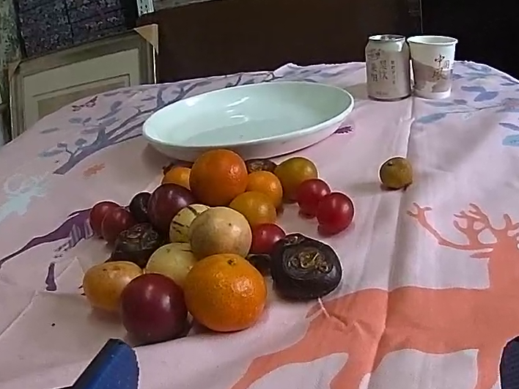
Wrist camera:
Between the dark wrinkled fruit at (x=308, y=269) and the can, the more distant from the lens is the can.
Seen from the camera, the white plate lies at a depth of 0.574 m.
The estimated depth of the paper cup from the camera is 0.580 m.
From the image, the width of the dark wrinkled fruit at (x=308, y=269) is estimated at 0.042 m.
